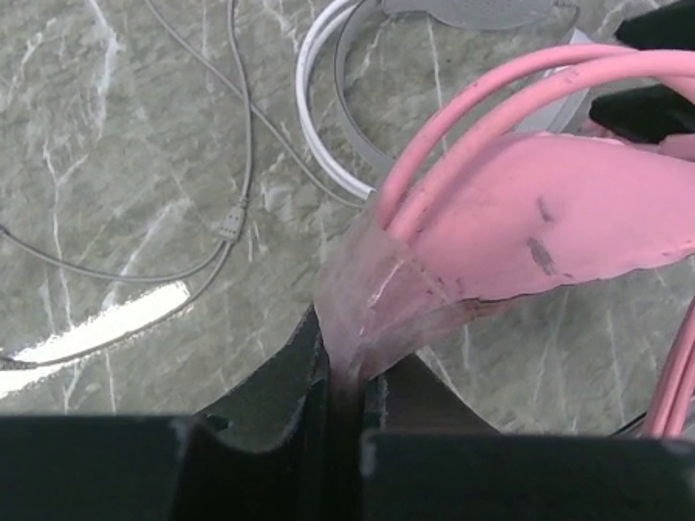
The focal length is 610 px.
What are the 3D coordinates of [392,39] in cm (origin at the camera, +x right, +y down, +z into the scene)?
(3.7, -18.3, 49.5)

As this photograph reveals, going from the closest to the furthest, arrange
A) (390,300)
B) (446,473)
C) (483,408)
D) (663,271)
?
(446,473)
(390,300)
(483,408)
(663,271)

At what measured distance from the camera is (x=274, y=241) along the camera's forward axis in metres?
0.456

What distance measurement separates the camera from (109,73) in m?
0.454

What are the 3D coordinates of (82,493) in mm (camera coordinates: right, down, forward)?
(-14, 13, 34)

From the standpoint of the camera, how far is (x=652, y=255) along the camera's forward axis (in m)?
0.103

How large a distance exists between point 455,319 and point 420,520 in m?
0.071

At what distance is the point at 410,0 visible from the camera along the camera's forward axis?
0.464 m

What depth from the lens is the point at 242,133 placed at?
464 millimetres

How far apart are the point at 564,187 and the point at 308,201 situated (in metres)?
0.359

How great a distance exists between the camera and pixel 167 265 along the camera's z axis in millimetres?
442

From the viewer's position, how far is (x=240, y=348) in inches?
17.38

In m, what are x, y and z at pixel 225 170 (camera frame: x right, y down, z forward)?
(-0.091, -0.067, 0.458)

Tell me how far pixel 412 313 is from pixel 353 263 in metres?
0.019

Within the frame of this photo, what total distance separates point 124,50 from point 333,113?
6.41 inches

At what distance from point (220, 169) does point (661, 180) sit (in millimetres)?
380

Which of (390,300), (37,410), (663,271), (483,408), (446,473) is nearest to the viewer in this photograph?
(446,473)

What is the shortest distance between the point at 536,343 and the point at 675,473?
1.532 ft

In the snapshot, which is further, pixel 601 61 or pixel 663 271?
pixel 663 271

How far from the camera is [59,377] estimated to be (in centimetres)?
42.1

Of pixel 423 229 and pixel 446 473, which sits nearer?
pixel 446 473

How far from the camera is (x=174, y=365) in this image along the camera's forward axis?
433mm

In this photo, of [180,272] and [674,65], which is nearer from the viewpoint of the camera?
[674,65]
